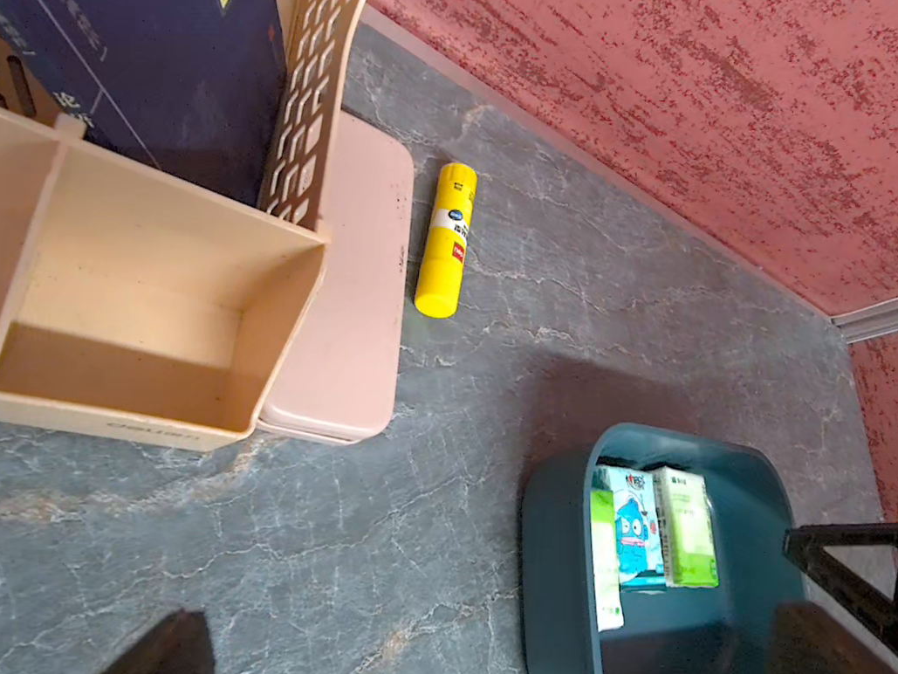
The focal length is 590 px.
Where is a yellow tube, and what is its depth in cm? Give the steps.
Pixel: (455, 199)
Endpoints: (433, 317), (461, 164)
Size in pixels = sqrt((461 - 433)^2 + (317 - 164)^2) = 156 px
Real size: about 9.8 cm
Distance = focal length * real size / size in pixels = 590 * 9.8 / 156 = 37.1 cm
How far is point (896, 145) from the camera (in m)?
0.557
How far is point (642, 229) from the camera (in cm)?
56.0
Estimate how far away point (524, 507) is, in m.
0.352
